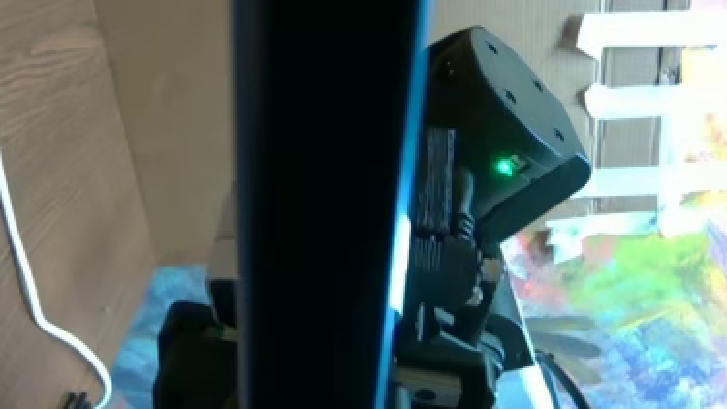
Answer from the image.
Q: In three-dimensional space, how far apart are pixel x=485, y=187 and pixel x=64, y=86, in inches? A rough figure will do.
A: 27 inches
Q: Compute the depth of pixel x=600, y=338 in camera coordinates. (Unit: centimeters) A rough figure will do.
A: 124 centimeters
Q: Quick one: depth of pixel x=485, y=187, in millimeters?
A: 229 millimeters
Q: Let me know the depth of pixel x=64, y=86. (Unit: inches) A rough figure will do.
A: 29 inches
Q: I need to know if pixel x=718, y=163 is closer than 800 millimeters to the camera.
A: no
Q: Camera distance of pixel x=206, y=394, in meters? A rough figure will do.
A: 0.18 meters
